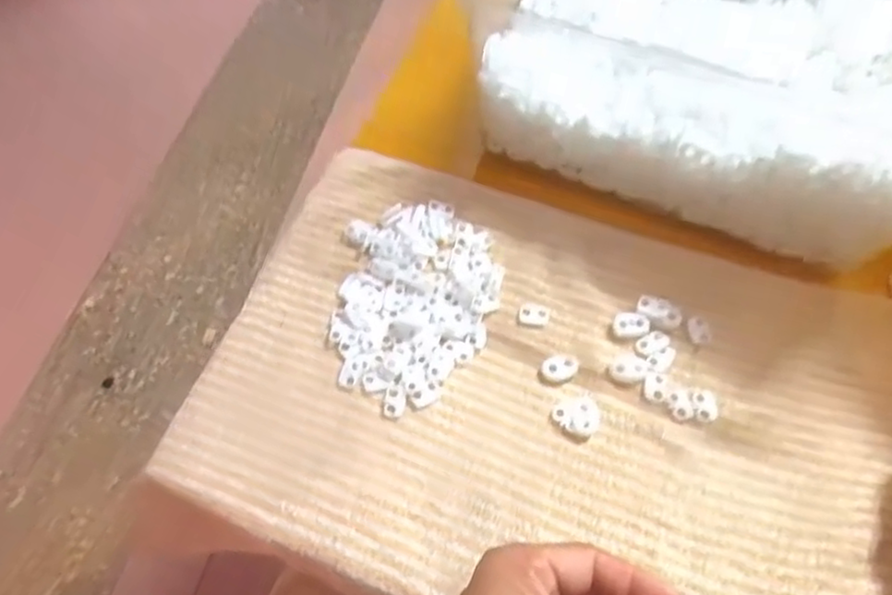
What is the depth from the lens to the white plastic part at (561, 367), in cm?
40.2
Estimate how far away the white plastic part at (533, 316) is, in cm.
42.2
